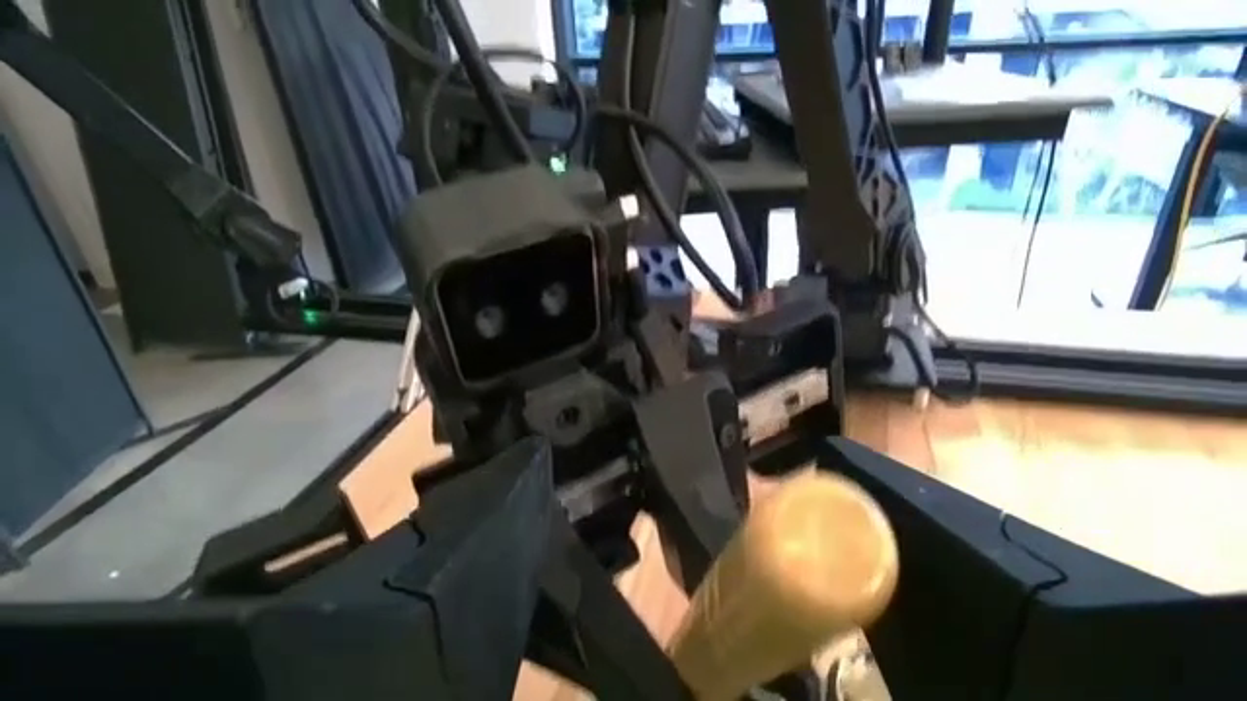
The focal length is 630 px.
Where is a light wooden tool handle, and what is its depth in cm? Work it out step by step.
Location: (799, 585)
Opposite edges: (741, 530), (818, 649)
Size in pixels = √((818 − 741)² + (649 − 530)²) = 142 px
Actual size ≈ 1.5 cm
Distance = focal length × actual size ÷ size in pixels = 630 × 1.5 ÷ 142 = 6.7 cm
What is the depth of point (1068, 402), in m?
0.495
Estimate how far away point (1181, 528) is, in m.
0.377
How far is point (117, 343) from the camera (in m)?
2.619
